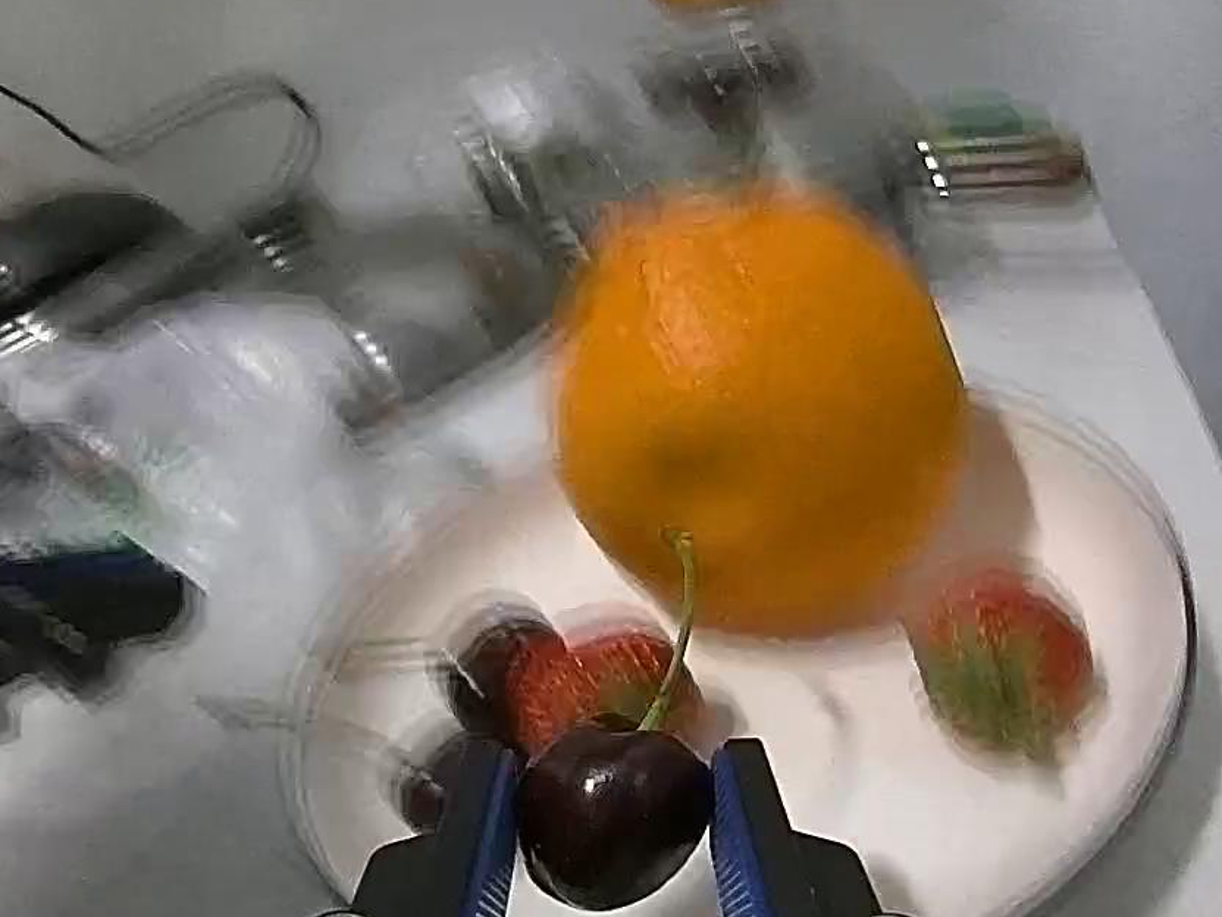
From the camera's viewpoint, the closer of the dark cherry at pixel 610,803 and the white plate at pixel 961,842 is the dark cherry.
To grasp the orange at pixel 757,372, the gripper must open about 3.3 in.
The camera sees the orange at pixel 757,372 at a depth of 6.3 in.
